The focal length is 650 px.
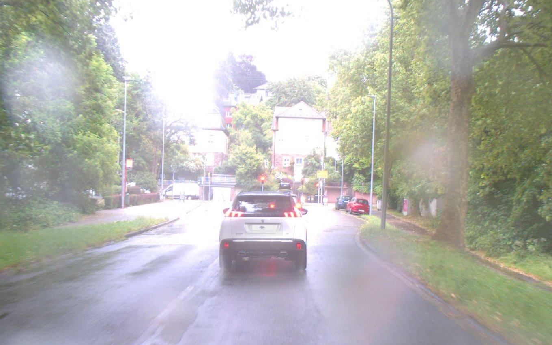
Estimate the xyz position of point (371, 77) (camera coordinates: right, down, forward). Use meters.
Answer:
(8.32, -7.92, 56.91)

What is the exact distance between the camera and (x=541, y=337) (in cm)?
650

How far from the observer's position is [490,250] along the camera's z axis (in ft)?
105

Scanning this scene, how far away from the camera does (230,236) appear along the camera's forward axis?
12.5 m

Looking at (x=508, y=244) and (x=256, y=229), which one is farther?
(x=508, y=244)

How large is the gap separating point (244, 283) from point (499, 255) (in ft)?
71.4

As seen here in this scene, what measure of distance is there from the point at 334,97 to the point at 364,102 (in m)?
22.0

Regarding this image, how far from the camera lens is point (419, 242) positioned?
59.9 ft

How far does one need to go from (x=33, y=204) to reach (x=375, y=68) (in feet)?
101

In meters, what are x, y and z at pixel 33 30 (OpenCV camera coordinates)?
(-6.85, -3.83, 19.07)

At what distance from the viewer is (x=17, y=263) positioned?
13180 millimetres

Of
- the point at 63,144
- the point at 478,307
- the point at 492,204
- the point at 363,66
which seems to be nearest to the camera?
the point at 478,307

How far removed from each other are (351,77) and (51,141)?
31255mm

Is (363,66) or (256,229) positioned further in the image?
(363,66)

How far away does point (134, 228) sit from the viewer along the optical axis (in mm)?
23815

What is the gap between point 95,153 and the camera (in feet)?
109

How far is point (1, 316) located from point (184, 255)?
13.6ft

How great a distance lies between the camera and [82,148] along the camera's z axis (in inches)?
1298

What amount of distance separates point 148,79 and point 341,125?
27.9 m

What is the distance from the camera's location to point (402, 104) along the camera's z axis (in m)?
50.5

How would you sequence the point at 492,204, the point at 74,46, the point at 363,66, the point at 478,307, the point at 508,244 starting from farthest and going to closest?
the point at 363,66
the point at 492,204
the point at 508,244
the point at 74,46
the point at 478,307

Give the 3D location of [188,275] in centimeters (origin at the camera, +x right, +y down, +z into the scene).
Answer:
(-161, 182, 1220)

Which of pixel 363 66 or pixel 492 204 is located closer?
pixel 492 204
